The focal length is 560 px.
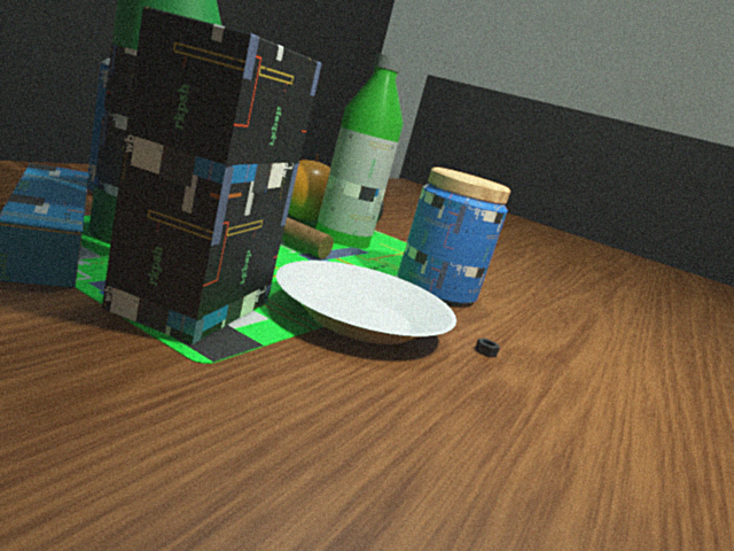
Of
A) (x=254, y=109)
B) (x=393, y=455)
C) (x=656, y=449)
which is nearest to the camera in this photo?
(x=393, y=455)

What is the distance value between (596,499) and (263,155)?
263mm

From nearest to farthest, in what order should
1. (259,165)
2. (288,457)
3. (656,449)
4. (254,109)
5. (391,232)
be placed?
(288,457) < (254,109) < (259,165) < (656,449) < (391,232)

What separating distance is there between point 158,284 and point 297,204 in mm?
370

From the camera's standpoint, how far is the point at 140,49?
0.982 ft

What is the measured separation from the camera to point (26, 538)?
0.181 meters

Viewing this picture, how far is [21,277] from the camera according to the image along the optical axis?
347 millimetres

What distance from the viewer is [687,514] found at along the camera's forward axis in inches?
11.72

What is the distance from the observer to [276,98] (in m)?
0.329

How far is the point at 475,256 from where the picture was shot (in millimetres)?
522

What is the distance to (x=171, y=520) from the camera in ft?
0.667

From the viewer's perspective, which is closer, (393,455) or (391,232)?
(393,455)

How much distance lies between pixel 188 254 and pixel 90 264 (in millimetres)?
130

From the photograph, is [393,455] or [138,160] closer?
[393,455]

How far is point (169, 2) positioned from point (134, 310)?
0.739 ft

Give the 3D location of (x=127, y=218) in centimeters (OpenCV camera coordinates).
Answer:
(-13.7, -3.3, 32.3)

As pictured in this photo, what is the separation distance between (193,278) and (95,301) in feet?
0.262

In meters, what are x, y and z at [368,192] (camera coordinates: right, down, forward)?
(0.002, -0.094, 0.633)

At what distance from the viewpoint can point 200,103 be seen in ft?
0.971

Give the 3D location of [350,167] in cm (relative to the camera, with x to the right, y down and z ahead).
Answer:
(-1.8, -12.0, 62.4)

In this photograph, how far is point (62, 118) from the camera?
0.832 m

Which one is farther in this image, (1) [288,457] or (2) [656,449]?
(2) [656,449]

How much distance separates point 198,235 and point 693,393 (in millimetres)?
430
